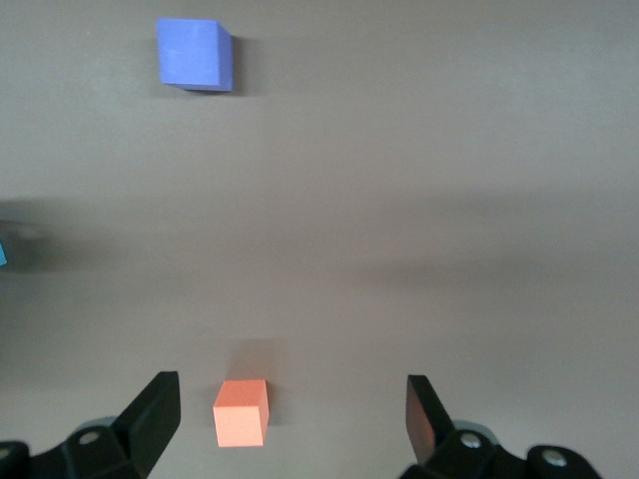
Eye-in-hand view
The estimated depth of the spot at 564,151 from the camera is 18 inches.
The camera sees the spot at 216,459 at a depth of 23 inches.
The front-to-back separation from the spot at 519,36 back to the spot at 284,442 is 6 inches.
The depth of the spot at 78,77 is 17 inches.
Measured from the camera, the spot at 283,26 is 17 inches away.
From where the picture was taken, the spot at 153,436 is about 5 inches away.
